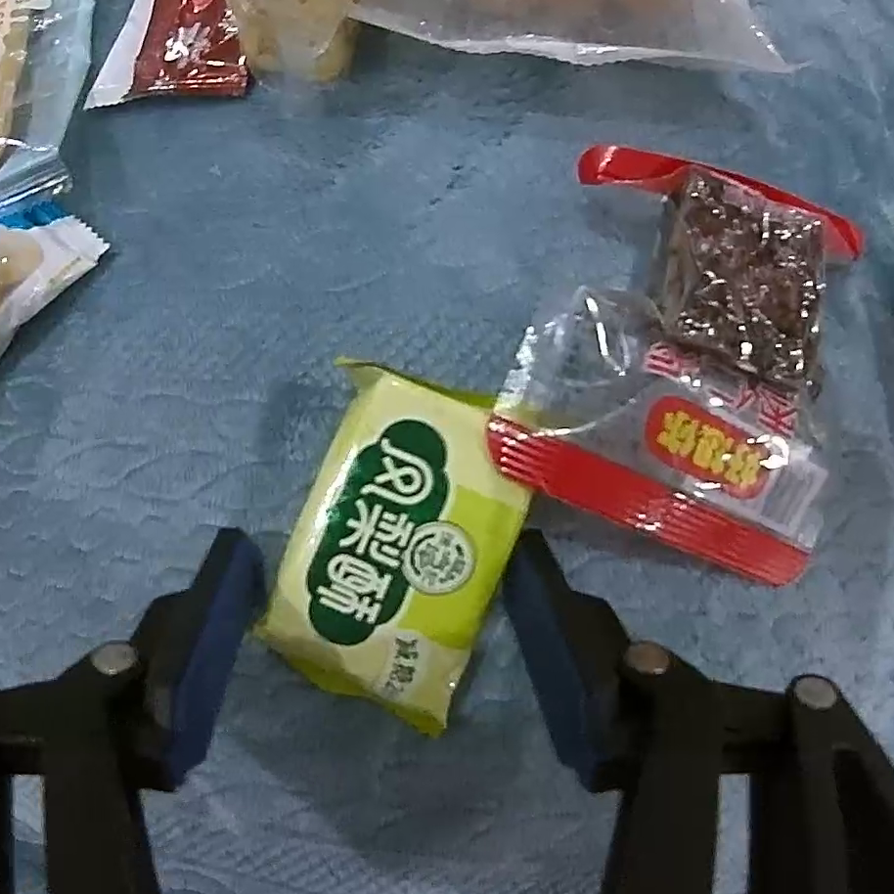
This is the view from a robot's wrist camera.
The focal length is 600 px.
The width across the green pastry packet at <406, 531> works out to 0.040 metres.
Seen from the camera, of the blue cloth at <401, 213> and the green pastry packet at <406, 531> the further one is the blue cloth.
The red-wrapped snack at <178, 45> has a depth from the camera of 0.149 metres.
